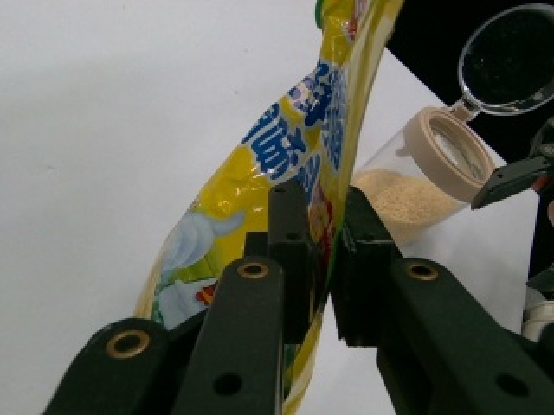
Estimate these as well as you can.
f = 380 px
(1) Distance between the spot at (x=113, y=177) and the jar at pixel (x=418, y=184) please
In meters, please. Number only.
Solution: 0.208
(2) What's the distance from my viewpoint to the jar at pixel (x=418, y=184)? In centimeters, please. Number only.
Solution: 27.5
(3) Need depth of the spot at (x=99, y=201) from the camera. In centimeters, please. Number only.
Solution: 21.6
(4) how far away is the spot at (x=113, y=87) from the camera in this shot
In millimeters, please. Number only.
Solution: 267
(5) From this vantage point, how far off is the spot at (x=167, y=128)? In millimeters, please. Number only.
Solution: 271
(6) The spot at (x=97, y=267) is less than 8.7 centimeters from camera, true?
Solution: no
